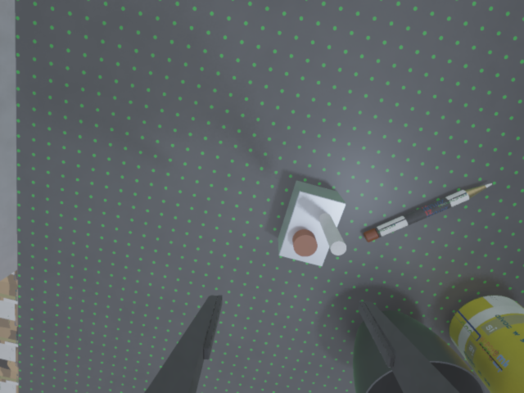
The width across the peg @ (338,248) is 1.0 cm.
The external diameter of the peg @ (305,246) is 2.0 cm.
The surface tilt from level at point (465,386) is 84°.
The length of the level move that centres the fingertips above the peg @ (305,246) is 2.2 cm.
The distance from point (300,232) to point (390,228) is 8.9 cm.
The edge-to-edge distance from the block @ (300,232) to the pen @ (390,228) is 3.6 cm.
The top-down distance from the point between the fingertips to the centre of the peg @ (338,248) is 3.5 cm.
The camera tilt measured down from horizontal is 72°.
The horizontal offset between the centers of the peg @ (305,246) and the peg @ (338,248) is 2.5 cm.
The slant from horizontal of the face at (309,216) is 0°.
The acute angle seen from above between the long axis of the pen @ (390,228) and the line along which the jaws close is 30°.
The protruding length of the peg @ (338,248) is 5.0 cm.
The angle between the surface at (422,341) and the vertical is 6°.
